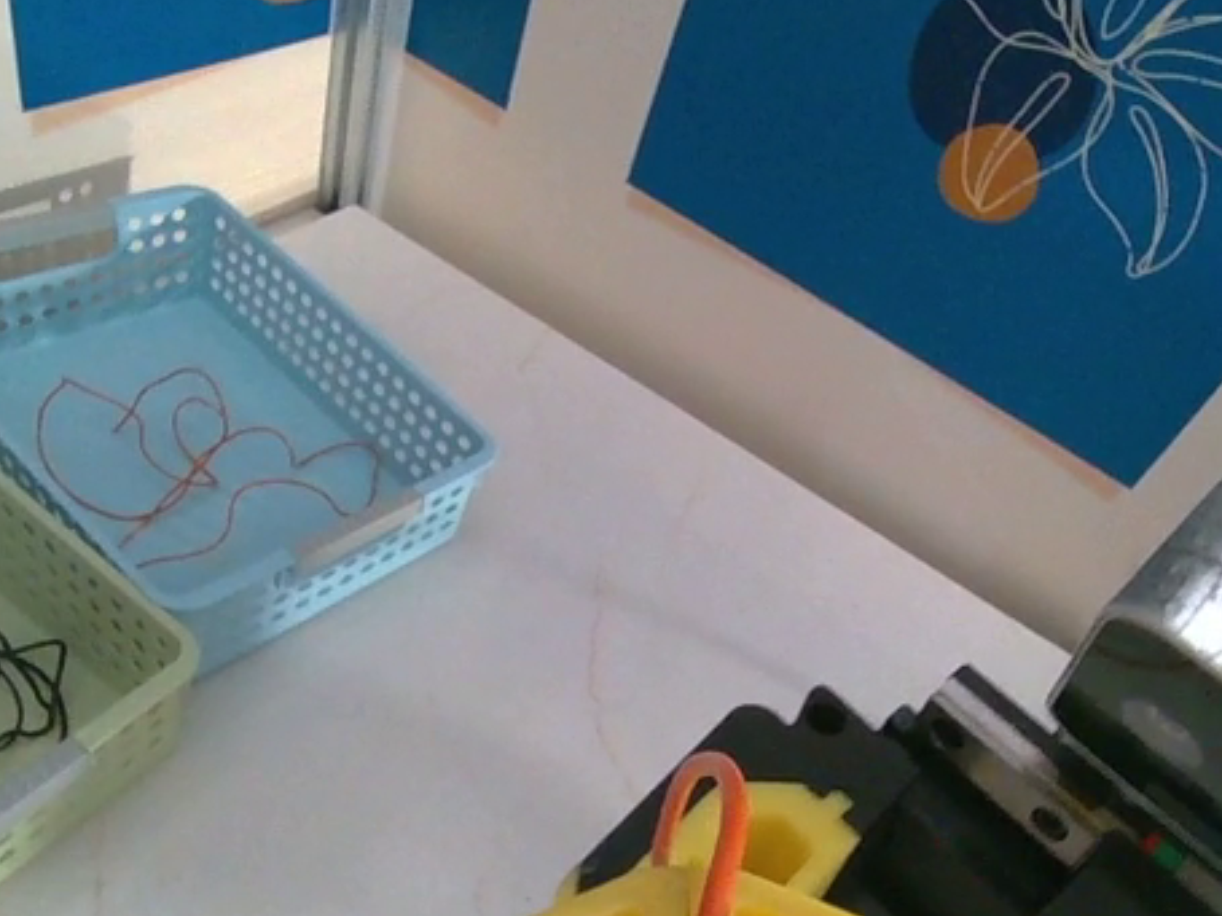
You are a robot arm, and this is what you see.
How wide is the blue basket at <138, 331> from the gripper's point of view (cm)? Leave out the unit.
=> 29.8
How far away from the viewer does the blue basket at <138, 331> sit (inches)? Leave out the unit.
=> 27.0
